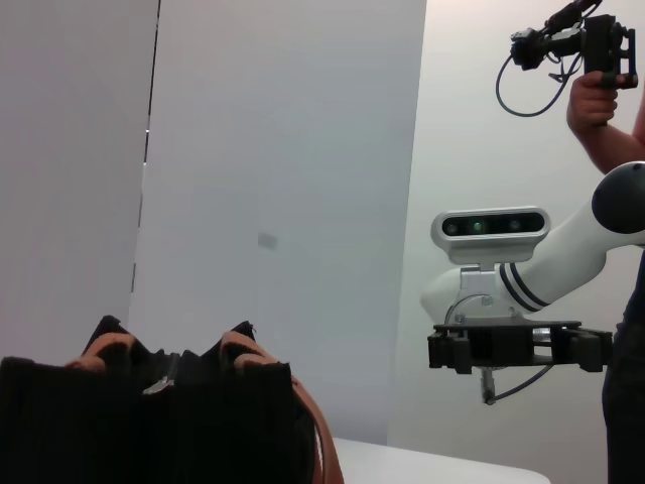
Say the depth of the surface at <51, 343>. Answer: Approx. 31.4 inches.
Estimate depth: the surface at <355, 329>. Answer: Approx. 36.3 inches.
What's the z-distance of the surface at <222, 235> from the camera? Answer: Approx. 36.9 inches.
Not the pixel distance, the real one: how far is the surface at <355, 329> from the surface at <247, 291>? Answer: Approx. 6.8 inches.
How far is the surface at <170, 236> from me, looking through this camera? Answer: Approx. 37.0 inches.
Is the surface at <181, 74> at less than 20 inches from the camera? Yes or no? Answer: No.
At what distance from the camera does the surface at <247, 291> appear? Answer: Approx. 36.7 inches.
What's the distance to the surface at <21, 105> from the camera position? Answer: Approx. 26.9 inches.
